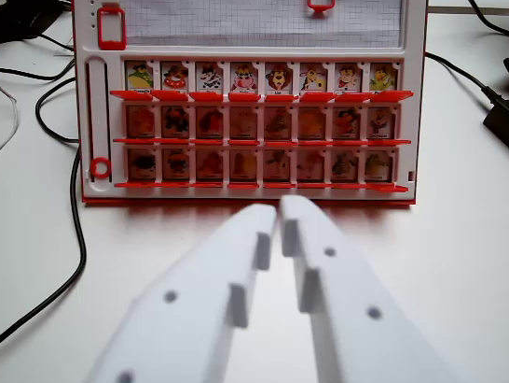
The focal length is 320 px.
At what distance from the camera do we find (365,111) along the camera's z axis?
29.2cm

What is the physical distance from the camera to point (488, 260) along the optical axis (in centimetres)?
28.0

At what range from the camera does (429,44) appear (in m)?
0.48

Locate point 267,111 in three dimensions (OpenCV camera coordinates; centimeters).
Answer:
(1.1, -7.3, 29.2)

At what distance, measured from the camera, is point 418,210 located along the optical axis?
1.016 ft

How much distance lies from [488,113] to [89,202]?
45.7 centimetres

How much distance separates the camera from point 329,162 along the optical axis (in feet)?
0.98

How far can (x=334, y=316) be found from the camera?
0.06 meters

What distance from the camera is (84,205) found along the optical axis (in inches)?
11.94

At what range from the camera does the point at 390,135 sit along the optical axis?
0.30 m

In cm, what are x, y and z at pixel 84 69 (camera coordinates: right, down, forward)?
(-14.9, -10.7, 27.5)

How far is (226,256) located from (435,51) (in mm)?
524

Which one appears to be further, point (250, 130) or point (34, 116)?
point (34, 116)

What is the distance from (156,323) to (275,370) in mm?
195

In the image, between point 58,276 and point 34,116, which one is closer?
point 58,276

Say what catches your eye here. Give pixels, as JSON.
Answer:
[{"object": "black cable", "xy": [79, 233]}]

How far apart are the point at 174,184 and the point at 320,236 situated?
8.64 inches

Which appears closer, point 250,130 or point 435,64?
point 250,130
